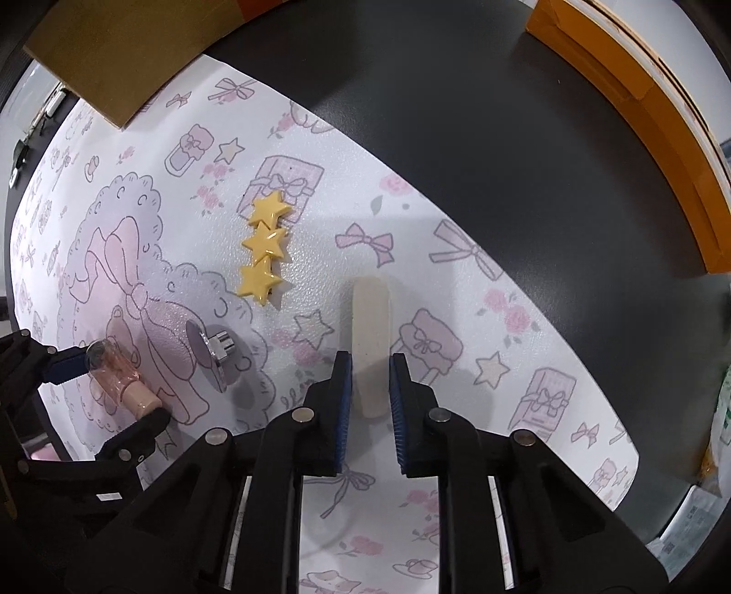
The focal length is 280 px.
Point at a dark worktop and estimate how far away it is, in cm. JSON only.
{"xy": [480, 137], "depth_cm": 14.1}
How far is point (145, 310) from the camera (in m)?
0.13
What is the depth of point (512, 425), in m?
0.13
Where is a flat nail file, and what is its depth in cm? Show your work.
Position in the image: (373, 338)
Edge pixels: (351, 347), (390, 348)
Size in the image = √((390 − 351)² + (348 − 347)²) = 39 px
Physical size ≈ 1.8 cm
Depth = focal length × physical size ÷ size in the image = 280 × 1.8 ÷ 39 = 12.9 cm
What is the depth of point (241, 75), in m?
0.15
